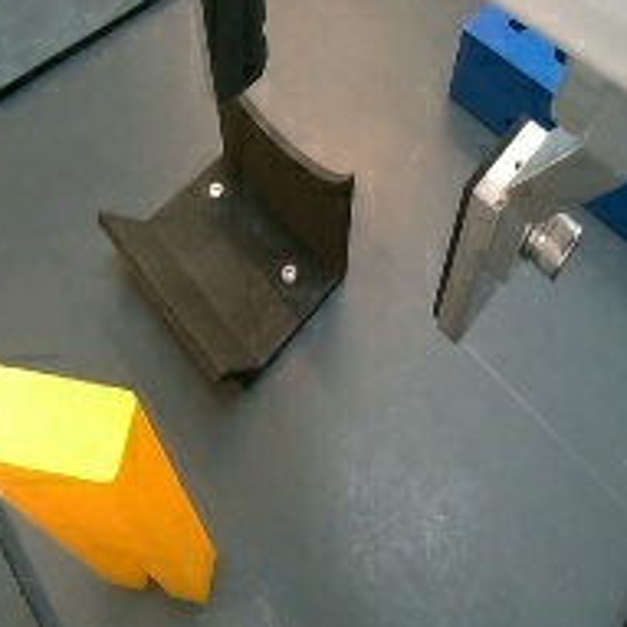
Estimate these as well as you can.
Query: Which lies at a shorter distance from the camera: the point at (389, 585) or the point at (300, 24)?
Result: point at (389, 585)
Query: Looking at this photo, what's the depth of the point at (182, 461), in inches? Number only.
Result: 11.6
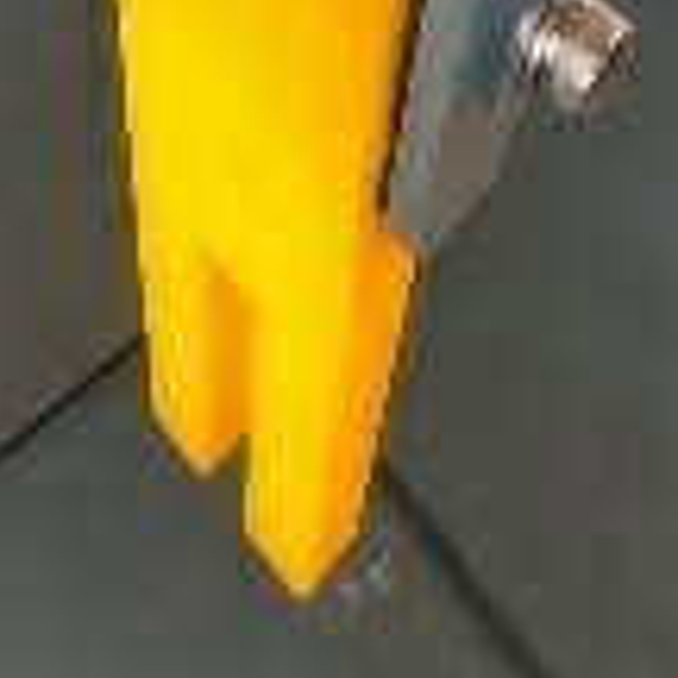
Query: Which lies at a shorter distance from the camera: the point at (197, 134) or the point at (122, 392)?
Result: point at (197, 134)
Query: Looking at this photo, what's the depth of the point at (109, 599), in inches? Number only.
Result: 16.4
